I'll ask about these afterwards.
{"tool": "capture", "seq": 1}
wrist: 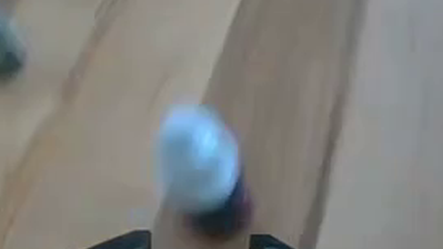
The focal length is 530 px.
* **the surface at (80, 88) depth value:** 17.9 centimetres.
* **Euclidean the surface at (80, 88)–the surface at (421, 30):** 10.9 centimetres.
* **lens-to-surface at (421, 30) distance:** 16.8 centimetres.
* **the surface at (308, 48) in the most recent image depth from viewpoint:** 17.2 centimetres.
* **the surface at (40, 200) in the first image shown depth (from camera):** 15.9 centimetres.
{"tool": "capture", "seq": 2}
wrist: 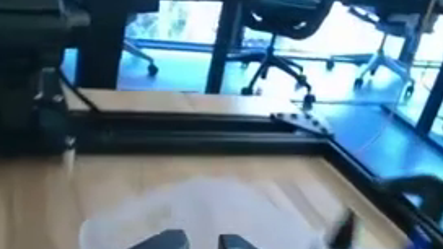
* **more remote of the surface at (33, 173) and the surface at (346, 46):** The surface at (346, 46).
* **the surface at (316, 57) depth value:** 394.3 centimetres.
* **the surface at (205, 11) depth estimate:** 366.6 centimetres.
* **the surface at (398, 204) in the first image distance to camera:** 14.1 centimetres.
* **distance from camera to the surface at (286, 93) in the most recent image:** 346.5 centimetres.
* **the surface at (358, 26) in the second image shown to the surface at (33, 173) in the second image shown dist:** 375.2 centimetres.
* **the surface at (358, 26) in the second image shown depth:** 398.3 centimetres.
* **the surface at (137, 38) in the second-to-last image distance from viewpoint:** 18.7 centimetres.
